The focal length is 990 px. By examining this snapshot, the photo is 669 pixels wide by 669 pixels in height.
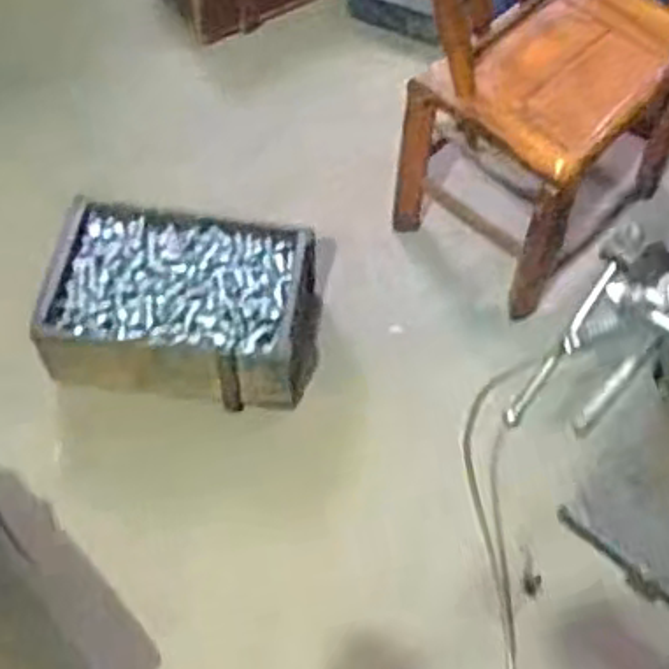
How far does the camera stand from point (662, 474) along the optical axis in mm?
834

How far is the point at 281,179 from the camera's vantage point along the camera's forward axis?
196.6 cm

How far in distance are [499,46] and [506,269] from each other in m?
0.363

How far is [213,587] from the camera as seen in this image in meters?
1.420

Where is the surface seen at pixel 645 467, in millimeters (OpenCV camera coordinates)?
(271, 116, 838)

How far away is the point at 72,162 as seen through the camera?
1.978m

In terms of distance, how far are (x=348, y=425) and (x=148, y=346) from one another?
1.046 ft

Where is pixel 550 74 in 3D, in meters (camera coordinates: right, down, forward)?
(0.321, -0.384, 1.445)

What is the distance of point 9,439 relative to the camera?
5.917 feet

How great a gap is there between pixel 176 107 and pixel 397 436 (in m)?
0.862

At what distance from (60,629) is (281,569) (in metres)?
0.315

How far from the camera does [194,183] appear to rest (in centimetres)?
197.4

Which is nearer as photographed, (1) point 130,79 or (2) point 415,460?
(2) point 415,460

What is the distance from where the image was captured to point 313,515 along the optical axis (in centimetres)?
146.9

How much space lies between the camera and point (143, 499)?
4.781ft

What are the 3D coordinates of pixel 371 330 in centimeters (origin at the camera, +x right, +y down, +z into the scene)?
(6.3, -0.5, 161.1)

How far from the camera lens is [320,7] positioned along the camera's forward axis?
1964 millimetres

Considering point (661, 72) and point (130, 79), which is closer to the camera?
point (661, 72)

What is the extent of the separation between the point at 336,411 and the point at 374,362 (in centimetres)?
10.4

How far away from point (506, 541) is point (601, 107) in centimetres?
65.6
